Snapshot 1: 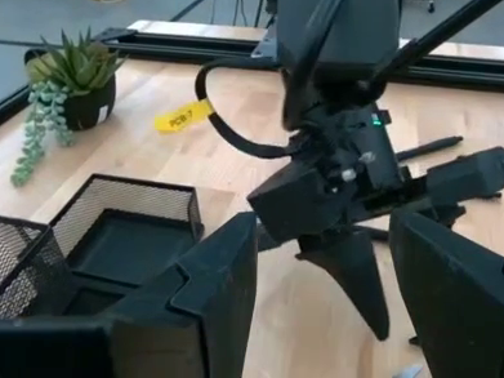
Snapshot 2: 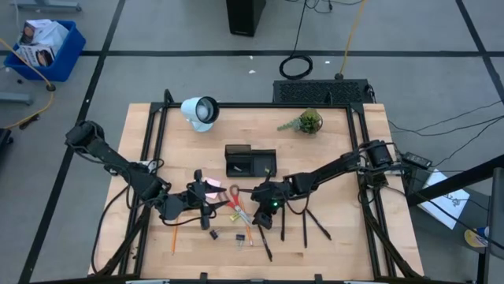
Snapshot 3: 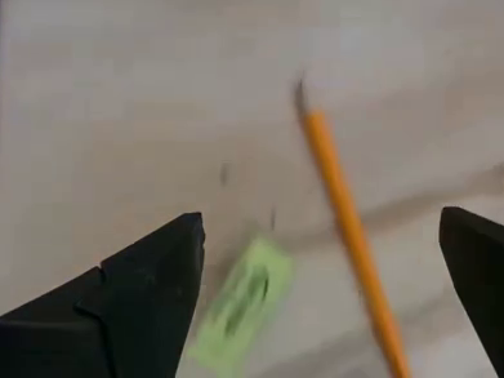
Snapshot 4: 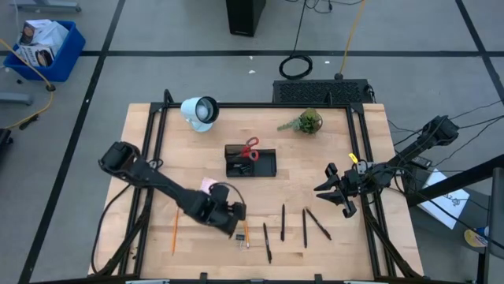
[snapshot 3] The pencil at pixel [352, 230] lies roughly 7.0 centimeters from the fingertips.
